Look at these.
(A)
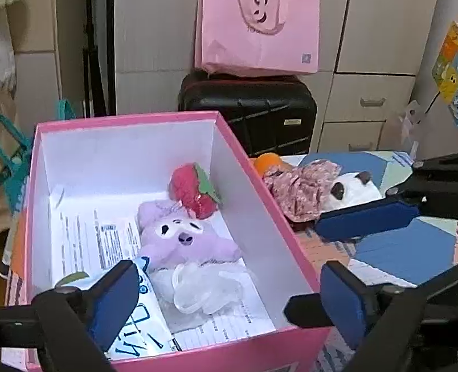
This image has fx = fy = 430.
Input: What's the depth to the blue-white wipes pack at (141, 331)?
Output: Around 12.3in.
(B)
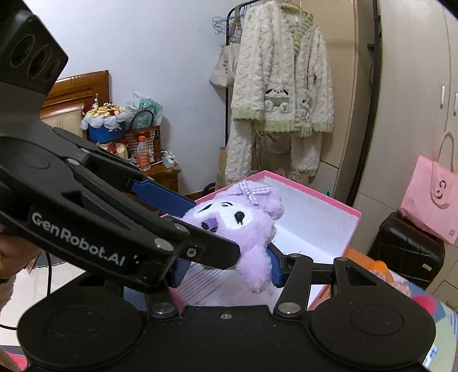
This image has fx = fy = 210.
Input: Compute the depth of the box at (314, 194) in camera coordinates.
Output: Around 13.6in.
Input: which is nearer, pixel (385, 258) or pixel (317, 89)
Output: Pixel (385, 258).
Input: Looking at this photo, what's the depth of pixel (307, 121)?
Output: Around 37.1in.
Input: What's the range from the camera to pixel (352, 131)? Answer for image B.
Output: Around 38.0in.
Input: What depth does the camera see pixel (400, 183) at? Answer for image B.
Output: Around 28.3in.
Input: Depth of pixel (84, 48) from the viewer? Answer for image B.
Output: Around 29.5in.
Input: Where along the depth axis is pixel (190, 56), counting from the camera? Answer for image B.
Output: Around 43.2in.
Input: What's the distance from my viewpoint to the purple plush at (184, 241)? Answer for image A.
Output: Around 15.9in.
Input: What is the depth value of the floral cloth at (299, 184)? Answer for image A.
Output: Around 18.5in.
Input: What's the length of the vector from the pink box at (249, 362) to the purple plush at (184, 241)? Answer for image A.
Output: Around 6.5in.
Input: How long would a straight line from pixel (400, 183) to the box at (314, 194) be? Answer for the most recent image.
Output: Around 29.1in.
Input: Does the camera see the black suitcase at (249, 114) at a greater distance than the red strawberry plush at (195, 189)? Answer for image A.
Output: Yes.
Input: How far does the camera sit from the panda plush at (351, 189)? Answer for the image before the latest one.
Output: Around 17.8in.
